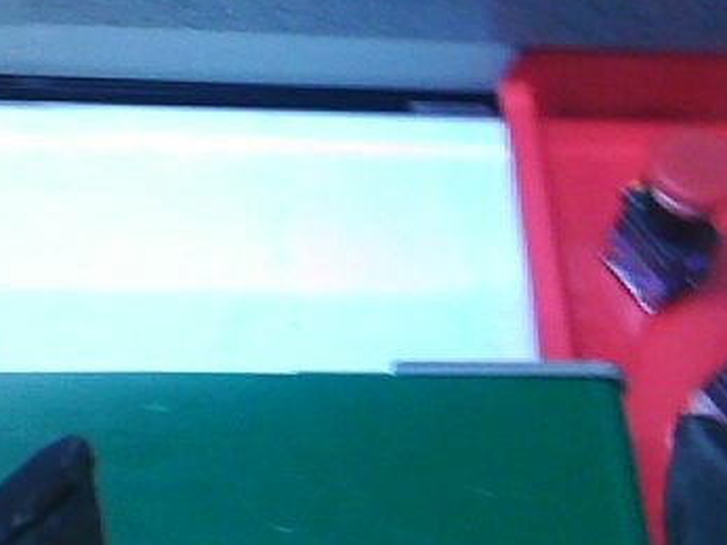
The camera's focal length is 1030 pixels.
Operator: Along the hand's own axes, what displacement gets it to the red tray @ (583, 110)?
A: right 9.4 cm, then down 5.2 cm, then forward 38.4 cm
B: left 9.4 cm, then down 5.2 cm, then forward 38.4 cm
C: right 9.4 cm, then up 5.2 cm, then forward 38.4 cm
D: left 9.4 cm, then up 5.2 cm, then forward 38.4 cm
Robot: A: right 9.4 cm, then down 5.2 cm, then forward 38.4 cm
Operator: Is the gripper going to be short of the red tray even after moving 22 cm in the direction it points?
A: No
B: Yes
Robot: B: Yes
